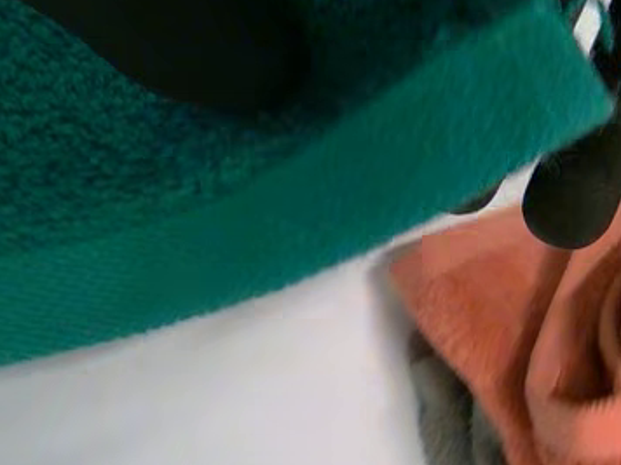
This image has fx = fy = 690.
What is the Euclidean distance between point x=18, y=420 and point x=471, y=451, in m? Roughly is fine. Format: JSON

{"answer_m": 0.16}

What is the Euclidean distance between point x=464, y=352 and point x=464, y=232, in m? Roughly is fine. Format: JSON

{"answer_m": 0.05}

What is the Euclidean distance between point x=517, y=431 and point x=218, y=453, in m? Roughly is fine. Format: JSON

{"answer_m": 0.09}

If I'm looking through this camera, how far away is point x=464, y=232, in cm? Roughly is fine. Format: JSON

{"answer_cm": 25}

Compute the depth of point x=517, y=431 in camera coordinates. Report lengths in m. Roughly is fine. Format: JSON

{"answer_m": 0.21}

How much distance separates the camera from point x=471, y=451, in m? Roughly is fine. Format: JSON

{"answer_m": 0.26}

